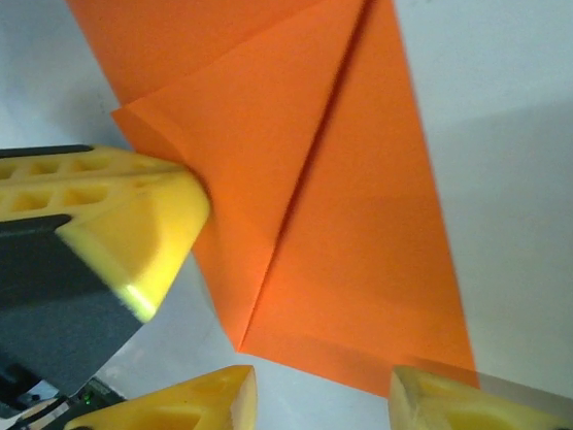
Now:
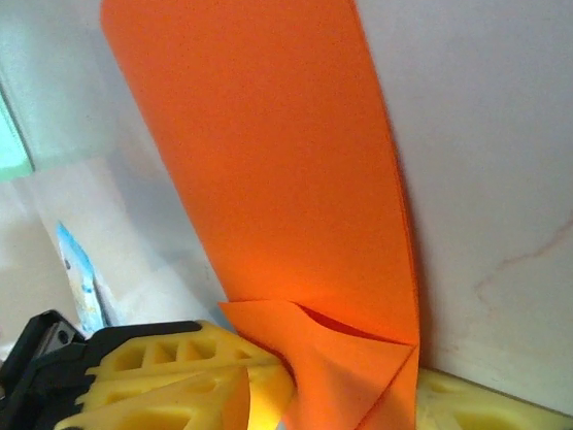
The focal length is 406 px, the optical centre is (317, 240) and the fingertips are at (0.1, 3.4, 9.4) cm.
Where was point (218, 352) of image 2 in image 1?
[112, 165]
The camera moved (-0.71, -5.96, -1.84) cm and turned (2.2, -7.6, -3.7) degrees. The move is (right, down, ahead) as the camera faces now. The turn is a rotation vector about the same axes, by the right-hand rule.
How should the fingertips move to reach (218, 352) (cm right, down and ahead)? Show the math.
Same point in image 1: (112, 165)
Lens distortion: small
Corrected for the turn = (112, 165) rotated by (-2.2, 7.6, 3.7) degrees = (181, 174)
Parallax in y = 174 − 352 = -178 px
Pixels from centre = 174 − 240 = -66 px
Depth = (focal length × move down − pixels from centre × move ahead) ÷ parallax = (406 × (-5.96) − (-66) × (-1.84)) ÷ (-178) = (-2419.76 − 121.44) ÷ (-178) = -2541.2 ÷ (-178) = 14.3 cm
Right of the camera = (x − centre x) × depth ÷ focal length = (218 − 317) × 14.3 ÷ 406 = -3.5 cm
Down from the camera = (y − centre y) × depth ÷ focal length = (352 − 240) × 14.3 ÷ 406 = 3.9 cm
From the fingertips = (right, down, depth) − fingertips = (-3.5, 3.9, 14.3) − (0.1, 3.4, 9.4) = (-3.6, 0.5, 4.9) cm
Between the fingers? no
